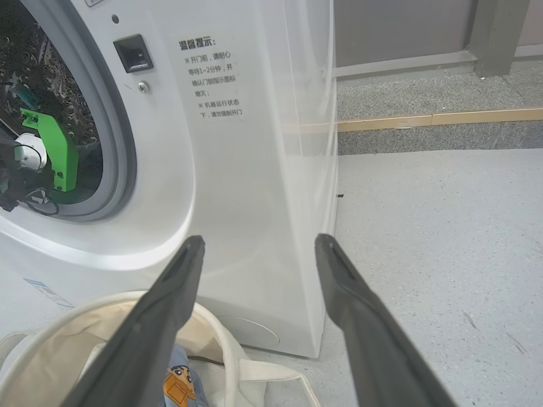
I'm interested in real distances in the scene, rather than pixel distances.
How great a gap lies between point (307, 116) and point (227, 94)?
115 millimetres

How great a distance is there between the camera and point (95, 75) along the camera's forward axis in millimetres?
195

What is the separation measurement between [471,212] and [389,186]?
7.57 inches

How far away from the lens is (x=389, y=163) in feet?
2.717

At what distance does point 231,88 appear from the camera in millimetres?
165

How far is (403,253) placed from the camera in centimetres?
59.1

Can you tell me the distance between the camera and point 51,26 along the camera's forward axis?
0.174 meters

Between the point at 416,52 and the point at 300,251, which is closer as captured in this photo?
the point at 300,251

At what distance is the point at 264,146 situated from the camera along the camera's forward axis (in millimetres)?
187

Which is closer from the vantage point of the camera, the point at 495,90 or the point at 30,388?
the point at 30,388

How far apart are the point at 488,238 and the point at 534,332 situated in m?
0.201

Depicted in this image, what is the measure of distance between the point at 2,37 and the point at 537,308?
0.994m

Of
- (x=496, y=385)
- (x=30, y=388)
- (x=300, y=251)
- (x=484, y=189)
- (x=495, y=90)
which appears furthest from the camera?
(x=495, y=90)

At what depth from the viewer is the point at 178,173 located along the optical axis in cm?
24.8

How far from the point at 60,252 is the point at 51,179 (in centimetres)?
13.8

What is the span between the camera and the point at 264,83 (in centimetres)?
16.0

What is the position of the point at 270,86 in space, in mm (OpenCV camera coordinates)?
(-1, -69, 161)

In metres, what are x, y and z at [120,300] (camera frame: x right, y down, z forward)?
(-0.210, 0.135, 0.371)

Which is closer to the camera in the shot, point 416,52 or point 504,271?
point 504,271

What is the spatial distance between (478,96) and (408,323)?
0.709 m

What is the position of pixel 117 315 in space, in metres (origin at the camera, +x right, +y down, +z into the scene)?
(-0.219, 0.160, 0.380)

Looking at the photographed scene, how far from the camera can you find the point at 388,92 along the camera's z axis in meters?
0.906

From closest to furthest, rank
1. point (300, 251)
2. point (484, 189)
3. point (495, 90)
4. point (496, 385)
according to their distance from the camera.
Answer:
1. point (300, 251)
2. point (496, 385)
3. point (484, 189)
4. point (495, 90)
